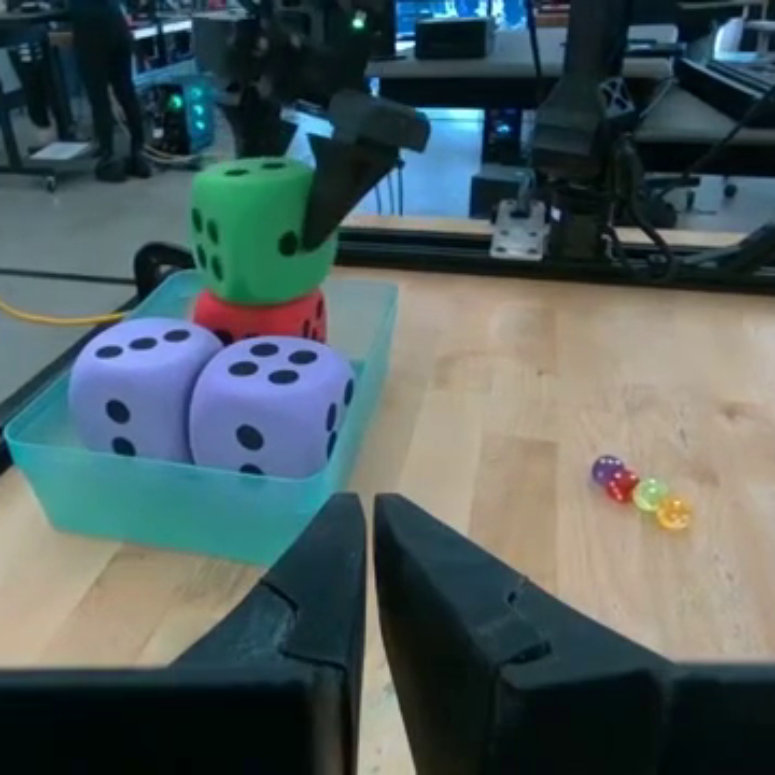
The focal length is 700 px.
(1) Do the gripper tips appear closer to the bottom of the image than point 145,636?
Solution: No.
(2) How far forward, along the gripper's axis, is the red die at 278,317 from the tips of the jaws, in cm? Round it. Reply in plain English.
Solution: Depth-wise, along the approach, the red die at 278,317 lies in front of the fingers by 36cm.
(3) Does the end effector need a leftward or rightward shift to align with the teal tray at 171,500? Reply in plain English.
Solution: Compared with the jaws, the teal tray at 171,500 is off to the left.
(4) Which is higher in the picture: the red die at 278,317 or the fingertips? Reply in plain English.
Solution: The red die at 278,317 is higher in the picture.
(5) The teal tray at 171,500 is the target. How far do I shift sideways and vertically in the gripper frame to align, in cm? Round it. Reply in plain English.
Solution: Aligning the claw with the teal tray at 171,500 in the tool frame takes 8cm left and 12cm down.
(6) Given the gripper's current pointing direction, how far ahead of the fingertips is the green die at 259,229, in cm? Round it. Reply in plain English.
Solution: To be level with the green die at 259,229, the gripper must still advance 35cm.
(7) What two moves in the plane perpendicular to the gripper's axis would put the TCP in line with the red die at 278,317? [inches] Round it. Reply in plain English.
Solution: The alignment correction needed for the red die at 278,317 in the gripper frame is 1in left and 2in down.
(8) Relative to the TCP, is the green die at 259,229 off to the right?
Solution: no
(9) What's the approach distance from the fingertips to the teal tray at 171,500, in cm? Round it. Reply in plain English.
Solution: Projected onto the approach axis, the distance from the fingertips to the teal tray at 171,500 comes to 22cm.
